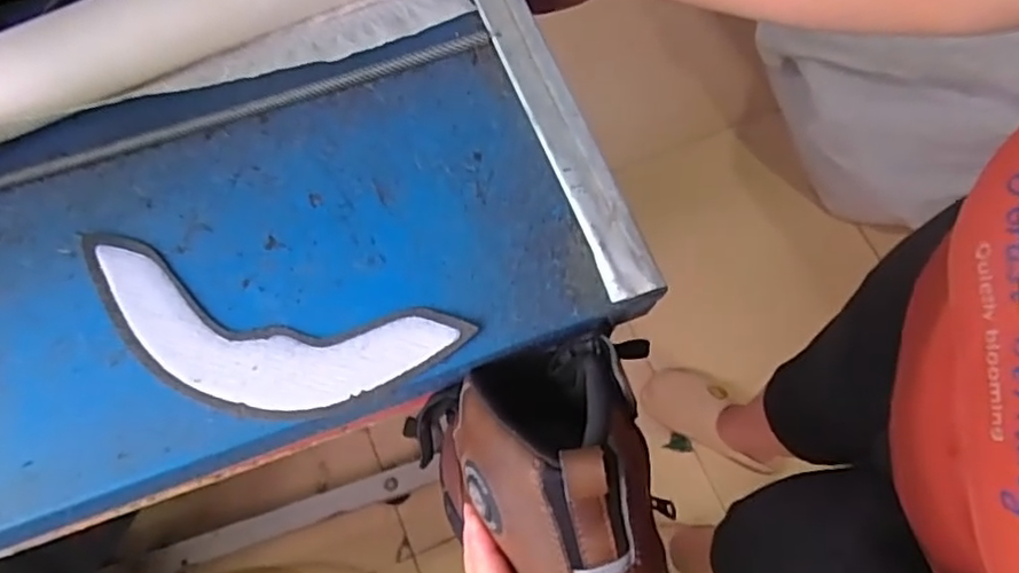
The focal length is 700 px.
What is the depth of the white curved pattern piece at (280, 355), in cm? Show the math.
Opposite edges: (85, 245), (474, 336)
True span ≈ 20.2 cm
Apparent span = √((474 − 85)² + (336 − 245)²) = 400 px
Distance from the camera = focal length × true span ÷ apparent span = 700 × 20.2 ÷ 400 = 35.4 cm
